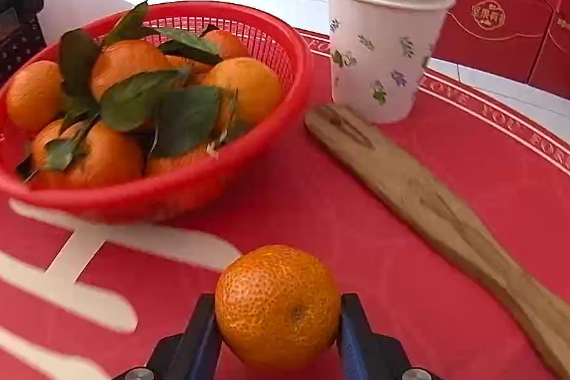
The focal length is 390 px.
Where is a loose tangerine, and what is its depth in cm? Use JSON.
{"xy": [279, 307], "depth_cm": 9.7}
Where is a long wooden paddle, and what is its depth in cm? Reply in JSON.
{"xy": [496, 253], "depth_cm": 15.2}
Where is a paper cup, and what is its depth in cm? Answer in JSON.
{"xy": [385, 39], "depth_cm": 17.2}
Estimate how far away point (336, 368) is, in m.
0.133
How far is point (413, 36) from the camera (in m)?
0.170
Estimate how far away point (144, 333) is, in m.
0.142
